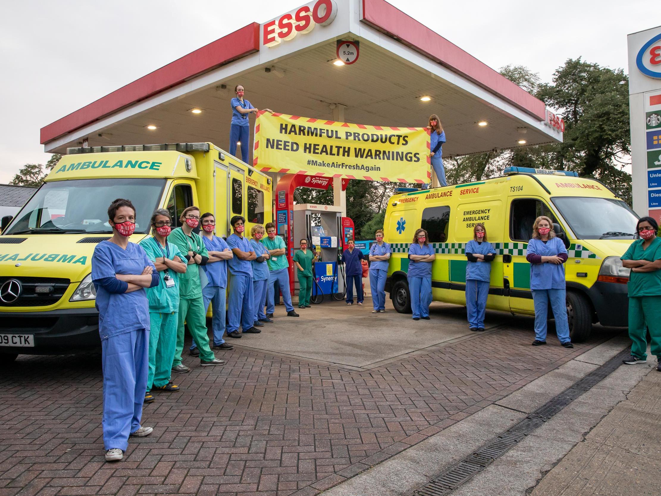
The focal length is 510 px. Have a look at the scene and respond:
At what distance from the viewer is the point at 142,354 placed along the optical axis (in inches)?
152

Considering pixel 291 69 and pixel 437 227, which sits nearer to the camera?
pixel 437 227

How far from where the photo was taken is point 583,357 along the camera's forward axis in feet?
21.6

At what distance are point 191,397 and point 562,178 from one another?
264 inches

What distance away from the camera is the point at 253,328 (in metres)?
8.39

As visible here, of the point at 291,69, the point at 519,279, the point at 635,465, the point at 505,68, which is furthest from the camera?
the point at 505,68

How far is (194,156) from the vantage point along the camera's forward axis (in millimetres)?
7523

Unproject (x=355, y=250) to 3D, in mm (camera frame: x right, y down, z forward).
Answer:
(650, 54, 13297)

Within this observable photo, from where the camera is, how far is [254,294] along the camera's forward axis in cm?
859

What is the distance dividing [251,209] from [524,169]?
4776 millimetres

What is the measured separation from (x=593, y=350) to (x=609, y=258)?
1.28m

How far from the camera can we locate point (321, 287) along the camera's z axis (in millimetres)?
13453

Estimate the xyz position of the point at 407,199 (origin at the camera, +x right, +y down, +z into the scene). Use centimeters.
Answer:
(167, -106, 1112)

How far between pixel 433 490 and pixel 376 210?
1652 inches

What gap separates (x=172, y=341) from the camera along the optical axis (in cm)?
485

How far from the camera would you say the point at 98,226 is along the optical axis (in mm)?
6191

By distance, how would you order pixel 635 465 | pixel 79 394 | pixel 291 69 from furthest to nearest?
pixel 291 69
pixel 79 394
pixel 635 465

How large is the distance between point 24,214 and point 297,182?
7.46 metres

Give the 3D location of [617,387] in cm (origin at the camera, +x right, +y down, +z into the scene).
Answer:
(295, 143, 527)

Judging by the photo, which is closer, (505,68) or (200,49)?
(200,49)

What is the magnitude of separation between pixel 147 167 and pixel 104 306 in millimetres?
3594

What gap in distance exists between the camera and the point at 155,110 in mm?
14930

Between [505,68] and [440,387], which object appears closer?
[440,387]
